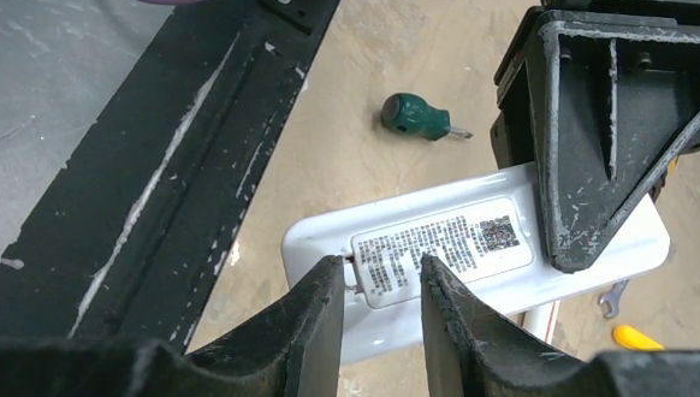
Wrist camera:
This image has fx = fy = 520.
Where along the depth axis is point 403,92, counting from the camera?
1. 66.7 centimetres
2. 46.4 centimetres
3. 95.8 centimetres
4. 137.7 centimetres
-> 2. 46.4 centimetres
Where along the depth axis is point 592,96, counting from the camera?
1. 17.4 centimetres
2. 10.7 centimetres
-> 1. 17.4 centimetres
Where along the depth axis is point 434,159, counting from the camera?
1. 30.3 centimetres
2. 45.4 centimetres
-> 2. 45.4 centimetres
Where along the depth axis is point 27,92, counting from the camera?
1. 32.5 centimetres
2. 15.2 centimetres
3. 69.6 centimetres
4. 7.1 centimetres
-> 1. 32.5 centimetres
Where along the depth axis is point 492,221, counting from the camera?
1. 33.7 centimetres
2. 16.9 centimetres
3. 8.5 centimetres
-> 2. 16.9 centimetres
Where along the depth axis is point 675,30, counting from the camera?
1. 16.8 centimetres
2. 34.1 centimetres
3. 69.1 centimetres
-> 1. 16.8 centimetres
